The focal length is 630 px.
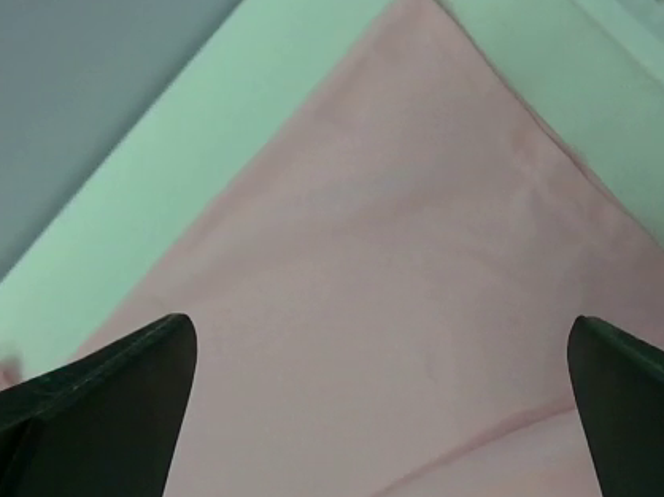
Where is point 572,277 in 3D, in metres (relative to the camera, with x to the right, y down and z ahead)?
(0.107, 0.013, 0.271)

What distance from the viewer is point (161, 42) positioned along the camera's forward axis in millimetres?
390

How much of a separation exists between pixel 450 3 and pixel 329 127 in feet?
0.297

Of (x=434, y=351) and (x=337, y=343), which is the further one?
(x=337, y=343)

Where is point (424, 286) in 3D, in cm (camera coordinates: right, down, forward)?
(4.6, 1.9, 30.6)

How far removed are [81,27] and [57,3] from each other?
0.020 meters

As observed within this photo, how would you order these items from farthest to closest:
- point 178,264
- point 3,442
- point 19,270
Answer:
point 19,270, point 178,264, point 3,442

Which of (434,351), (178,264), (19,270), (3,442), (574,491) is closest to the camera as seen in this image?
(3,442)

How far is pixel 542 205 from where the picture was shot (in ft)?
0.922

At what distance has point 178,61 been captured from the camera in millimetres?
408

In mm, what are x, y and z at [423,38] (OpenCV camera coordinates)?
(48, -109, 322)

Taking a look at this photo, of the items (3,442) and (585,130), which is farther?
(585,130)

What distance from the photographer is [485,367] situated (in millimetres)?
286

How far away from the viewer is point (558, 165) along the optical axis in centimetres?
27.9

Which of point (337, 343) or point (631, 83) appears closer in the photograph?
point (631, 83)

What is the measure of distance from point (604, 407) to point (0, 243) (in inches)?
17.41

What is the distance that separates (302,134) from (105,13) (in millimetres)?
128

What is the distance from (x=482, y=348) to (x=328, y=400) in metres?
0.087

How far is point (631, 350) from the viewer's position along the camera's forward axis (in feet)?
0.360

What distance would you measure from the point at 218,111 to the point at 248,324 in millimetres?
132

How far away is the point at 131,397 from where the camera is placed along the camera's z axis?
11.7cm

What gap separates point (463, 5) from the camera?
0.314 meters

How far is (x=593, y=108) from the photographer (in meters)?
0.274
